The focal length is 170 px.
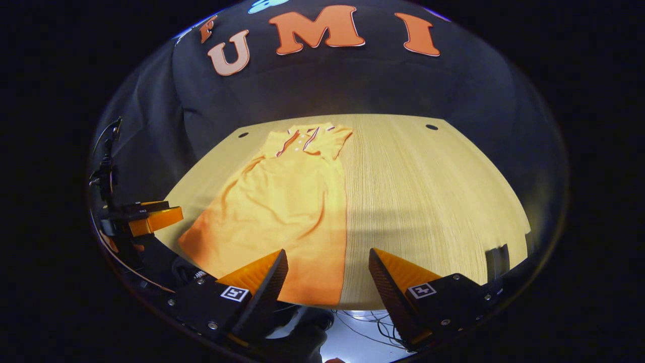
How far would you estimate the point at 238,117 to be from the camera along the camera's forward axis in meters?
0.72

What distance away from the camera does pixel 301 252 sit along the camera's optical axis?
219mm

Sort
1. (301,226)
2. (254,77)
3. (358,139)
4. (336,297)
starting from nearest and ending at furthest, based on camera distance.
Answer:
1. (336,297)
2. (301,226)
3. (358,139)
4. (254,77)

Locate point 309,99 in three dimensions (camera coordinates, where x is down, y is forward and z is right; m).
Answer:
(-0.446, 0.639, -0.065)

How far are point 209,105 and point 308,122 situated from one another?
57.9 cm

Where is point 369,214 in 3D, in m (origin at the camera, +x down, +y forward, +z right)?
(0.053, 0.259, 0.077)

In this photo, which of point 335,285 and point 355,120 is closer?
point 335,285

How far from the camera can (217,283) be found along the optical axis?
67mm

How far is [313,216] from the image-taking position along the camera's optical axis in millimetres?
265

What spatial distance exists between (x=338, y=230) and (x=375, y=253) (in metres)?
0.11

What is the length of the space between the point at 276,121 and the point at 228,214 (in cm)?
61.4

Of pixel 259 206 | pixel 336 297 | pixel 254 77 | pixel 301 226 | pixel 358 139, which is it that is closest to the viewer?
pixel 336 297

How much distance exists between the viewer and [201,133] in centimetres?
68.8

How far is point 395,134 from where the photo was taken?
0.47m

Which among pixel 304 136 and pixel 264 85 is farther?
pixel 264 85

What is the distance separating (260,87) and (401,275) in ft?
2.83

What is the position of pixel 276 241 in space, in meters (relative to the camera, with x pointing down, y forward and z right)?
(0.100, 0.235, -0.074)

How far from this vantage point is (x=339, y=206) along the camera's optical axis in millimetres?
275

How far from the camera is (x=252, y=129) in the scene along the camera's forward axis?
0.70 meters

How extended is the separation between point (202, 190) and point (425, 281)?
51.4cm

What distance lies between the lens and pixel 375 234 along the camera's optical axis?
0.23 metres

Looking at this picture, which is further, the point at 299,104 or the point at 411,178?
the point at 299,104

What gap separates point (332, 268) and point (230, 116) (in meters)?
0.91
